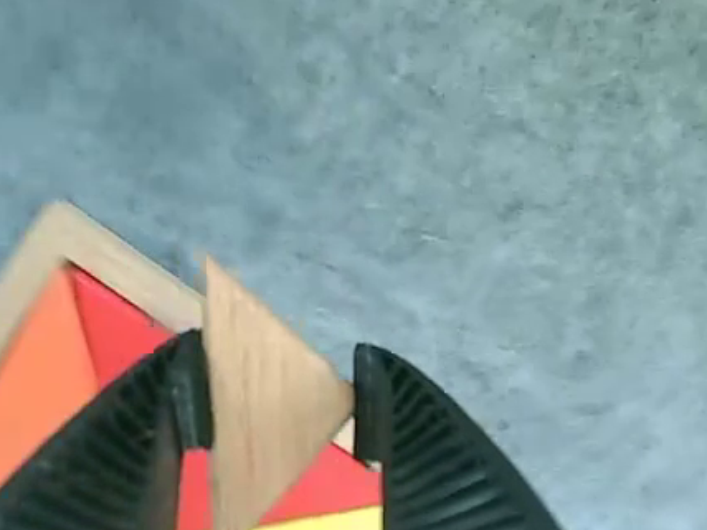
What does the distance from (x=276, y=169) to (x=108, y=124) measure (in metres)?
0.04

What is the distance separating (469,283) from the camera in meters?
0.19

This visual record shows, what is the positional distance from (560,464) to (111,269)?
4.89 inches

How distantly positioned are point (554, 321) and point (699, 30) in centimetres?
8.1

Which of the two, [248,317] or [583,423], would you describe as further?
[583,423]

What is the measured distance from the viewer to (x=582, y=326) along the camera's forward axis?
0.644 feet

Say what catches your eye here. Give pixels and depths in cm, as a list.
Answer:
- plain wooden triangle (261, 403): 11.9 cm

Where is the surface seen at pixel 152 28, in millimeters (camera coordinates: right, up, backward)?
(-49, 58, -177)

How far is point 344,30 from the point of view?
18.2 cm

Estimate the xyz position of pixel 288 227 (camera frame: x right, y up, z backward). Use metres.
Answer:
(-0.016, 0.010, -0.186)

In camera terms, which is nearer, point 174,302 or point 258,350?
point 258,350

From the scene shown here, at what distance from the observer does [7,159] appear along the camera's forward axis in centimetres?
17.8

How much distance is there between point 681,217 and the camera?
0.20 meters

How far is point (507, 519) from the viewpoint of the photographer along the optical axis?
9.0 centimetres

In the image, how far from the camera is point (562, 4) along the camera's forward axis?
0.610ft

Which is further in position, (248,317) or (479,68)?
(479,68)

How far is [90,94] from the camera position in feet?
0.58

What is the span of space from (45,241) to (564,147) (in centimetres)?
12.9
